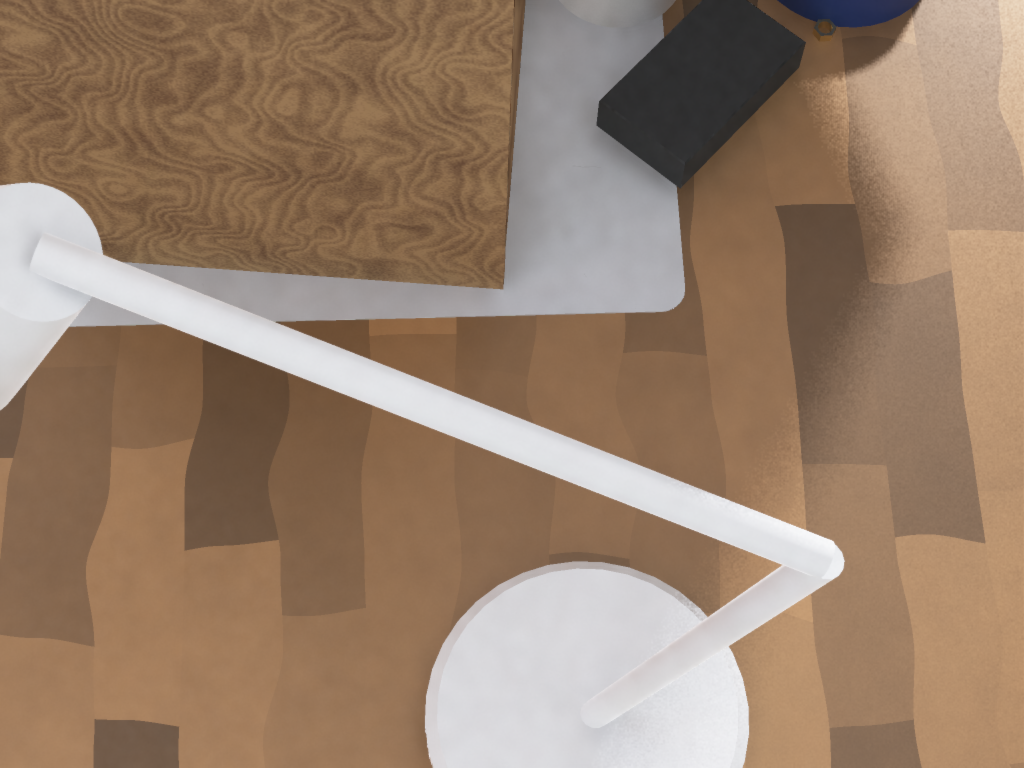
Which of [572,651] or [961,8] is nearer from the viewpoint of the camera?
[572,651]

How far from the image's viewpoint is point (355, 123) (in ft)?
2.586

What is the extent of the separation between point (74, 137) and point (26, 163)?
0.034 meters

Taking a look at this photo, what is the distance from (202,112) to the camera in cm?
78.9

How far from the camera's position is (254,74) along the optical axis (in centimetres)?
76.1

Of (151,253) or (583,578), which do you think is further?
(151,253)

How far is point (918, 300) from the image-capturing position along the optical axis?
2.994 feet

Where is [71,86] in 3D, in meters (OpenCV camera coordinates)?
(-0.172, -0.116, 0.778)

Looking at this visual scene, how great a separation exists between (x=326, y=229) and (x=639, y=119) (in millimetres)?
160

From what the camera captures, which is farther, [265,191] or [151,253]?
[151,253]

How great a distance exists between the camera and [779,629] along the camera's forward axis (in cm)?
84.6

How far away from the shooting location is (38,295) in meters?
0.556

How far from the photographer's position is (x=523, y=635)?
824 millimetres

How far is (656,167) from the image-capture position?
934 millimetres

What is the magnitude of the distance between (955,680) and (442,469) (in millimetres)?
237

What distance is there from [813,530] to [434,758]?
0.194 m

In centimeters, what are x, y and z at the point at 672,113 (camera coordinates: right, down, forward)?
(7.5, -12.6, 92.4)
